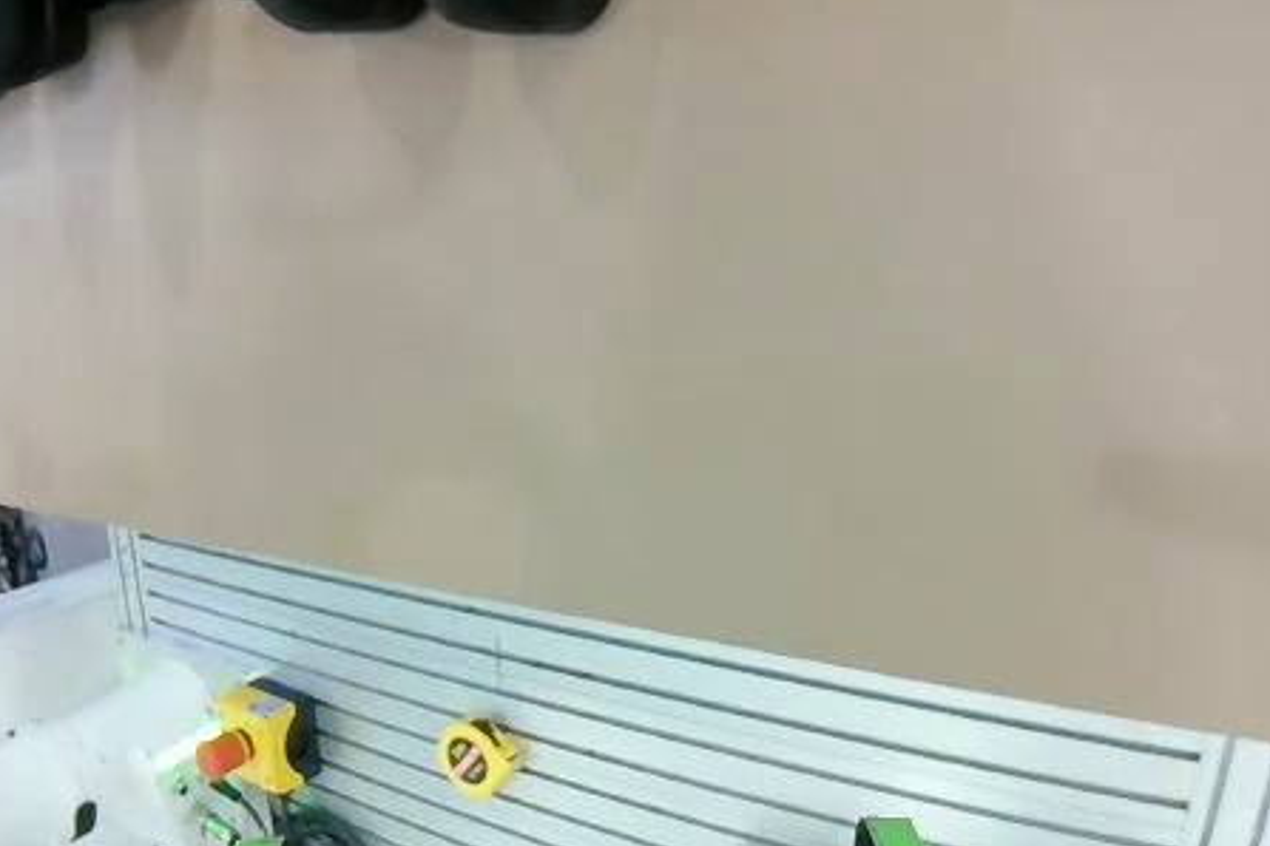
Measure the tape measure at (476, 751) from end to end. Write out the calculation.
True span ≈ 5.6 cm
Opposite edges: (451, 726), (503, 778)
Span in the image = √((503 − 451)² + (778 − 726)²) = 74 px
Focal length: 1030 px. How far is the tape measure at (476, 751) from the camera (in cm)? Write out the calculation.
Distance from the camera = focal length × true span / span in the image = 1030 × 5.6 / 74 = 77.9 cm
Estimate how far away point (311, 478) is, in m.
0.601
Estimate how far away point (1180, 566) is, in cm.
33.8
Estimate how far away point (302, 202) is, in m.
0.543
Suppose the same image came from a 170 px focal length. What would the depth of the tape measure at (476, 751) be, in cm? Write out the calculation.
Distance from the camera = focal length × true span / span in the image = 170 × 5.6 / 74 = 12.9 cm
